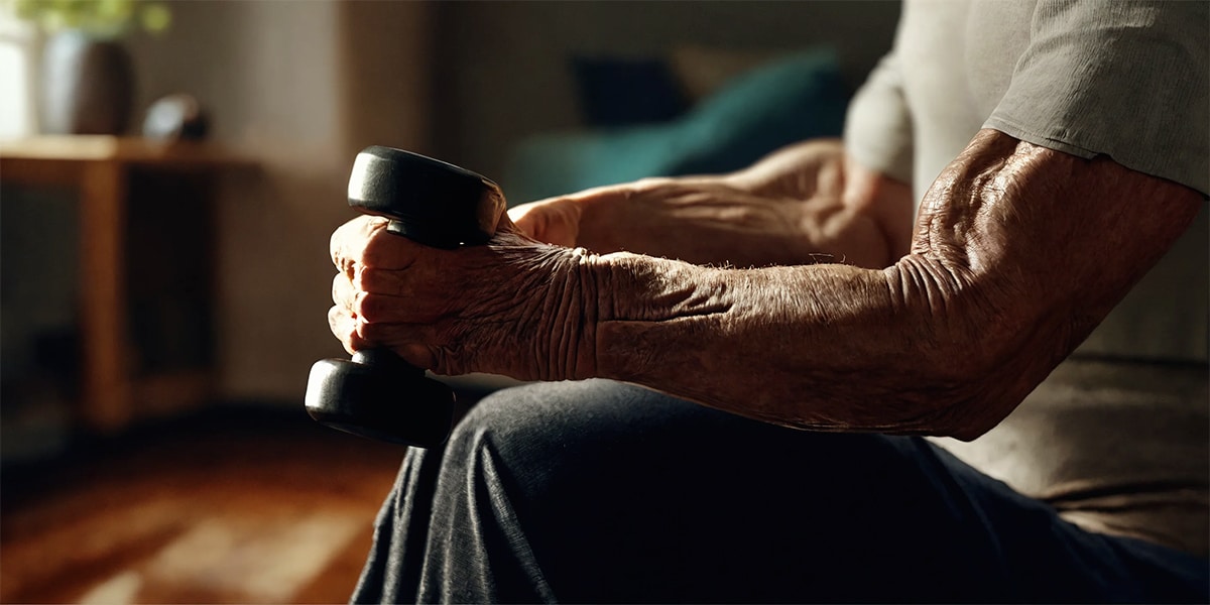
Estimate the distance from the camera to the spot at (x=198, y=201). (in centimetres) Return JSON. Answer: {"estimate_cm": 265}
Not the pixel distance, the real one: how far is the spot at (x=1101, y=86) from the ceramic vase at (x=85, y=85), in centimetres? Return JSON. Answer: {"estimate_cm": 219}
Checking: how far is the black dumbbell from my camera right now, in centimetres? Return JSON. Answer: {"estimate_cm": 71}
Give me the depth of the ceramic vase at (x=85, y=85). (in centimetres) Return JSON. Answer: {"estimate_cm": 245}
Of the spot at (x=1101, y=86) and the spot at (x=65, y=235), which one is farther from the camera? Return JSON. Answer: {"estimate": "spot at (x=65, y=235)"}
